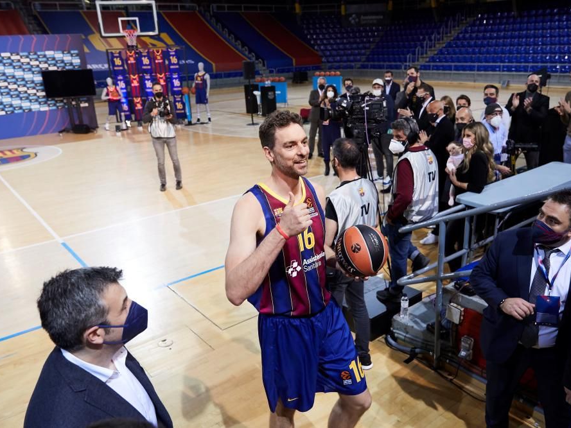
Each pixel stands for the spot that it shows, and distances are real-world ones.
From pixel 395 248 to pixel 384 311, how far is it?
668mm

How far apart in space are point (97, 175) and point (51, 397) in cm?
976

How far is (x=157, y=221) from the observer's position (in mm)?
7767

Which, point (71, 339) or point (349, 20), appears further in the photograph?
point (349, 20)

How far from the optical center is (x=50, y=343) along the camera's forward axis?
470cm

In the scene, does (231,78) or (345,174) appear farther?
(231,78)

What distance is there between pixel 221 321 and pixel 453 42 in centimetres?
2712

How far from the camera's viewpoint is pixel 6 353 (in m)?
4.54

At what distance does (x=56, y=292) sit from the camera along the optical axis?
1879mm

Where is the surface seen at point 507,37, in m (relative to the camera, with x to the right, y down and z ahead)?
(11.67, -9.28, 24.62)

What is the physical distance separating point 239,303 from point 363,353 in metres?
1.98

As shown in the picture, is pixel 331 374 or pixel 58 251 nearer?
pixel 331 374

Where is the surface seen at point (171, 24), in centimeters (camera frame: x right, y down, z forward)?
(-738, -1227, 3063)

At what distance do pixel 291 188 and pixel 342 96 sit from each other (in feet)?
13.9

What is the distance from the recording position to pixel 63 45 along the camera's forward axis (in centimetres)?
1618

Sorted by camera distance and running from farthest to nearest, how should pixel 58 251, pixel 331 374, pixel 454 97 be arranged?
1. pixel 454 97
2. pixel 58 251
3. pixel 331 374

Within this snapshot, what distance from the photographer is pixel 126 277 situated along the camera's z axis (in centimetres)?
587

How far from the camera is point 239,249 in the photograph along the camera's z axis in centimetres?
240

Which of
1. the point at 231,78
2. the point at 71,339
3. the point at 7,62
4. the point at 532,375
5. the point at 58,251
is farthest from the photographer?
the point at 231,78

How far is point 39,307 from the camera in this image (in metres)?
1.88

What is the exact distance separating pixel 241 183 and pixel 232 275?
7394mm

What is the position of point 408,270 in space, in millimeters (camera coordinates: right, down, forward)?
(1514, 697, 5803)

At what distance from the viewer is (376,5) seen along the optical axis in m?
30.1
